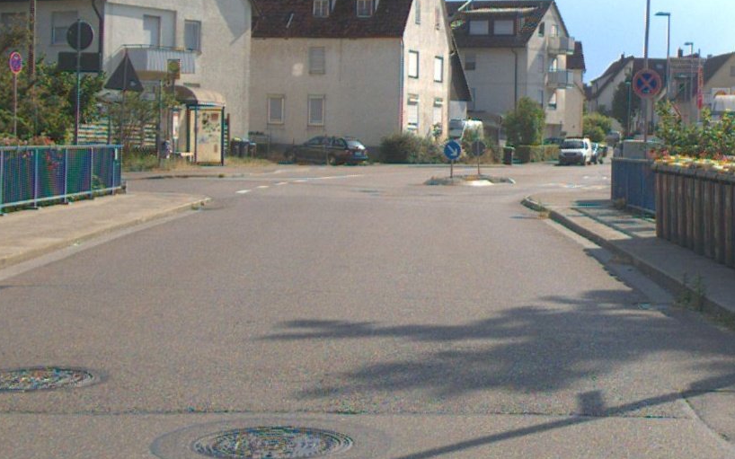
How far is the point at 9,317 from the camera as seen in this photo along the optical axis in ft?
39.8

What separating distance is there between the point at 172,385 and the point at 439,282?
243 inches

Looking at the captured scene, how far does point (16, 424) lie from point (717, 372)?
14.7 feet

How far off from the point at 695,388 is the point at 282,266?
7.83 metres

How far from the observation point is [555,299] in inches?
552

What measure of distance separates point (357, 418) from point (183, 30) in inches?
2284

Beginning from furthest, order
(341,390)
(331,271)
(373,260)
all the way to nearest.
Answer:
(373,260)
(331,271)
(341,390)

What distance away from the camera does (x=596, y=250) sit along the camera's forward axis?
780 inches

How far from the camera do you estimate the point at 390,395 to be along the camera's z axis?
873 cm

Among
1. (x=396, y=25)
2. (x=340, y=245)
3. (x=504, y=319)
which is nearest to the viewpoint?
(x=504, y=319)

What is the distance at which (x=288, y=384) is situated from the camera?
9015 millimetres

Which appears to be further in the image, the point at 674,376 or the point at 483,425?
the point at 674,376

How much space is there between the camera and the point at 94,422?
26.6ft

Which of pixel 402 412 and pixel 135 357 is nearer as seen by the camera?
pixel 402 412

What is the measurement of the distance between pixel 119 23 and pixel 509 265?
47.2 m

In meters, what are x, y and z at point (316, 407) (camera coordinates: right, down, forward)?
(-0.28, 0.96, 8.40)

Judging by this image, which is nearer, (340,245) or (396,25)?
(340,245)

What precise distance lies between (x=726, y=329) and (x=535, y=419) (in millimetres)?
4217

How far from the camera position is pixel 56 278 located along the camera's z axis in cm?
1528

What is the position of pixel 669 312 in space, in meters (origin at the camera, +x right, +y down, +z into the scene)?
(2.83, 0.74, 13.45)

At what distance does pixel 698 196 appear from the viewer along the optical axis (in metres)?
17.9

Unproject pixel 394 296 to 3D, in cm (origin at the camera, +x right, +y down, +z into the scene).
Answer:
(25, 59, 1361)

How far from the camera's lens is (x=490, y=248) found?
1943cm
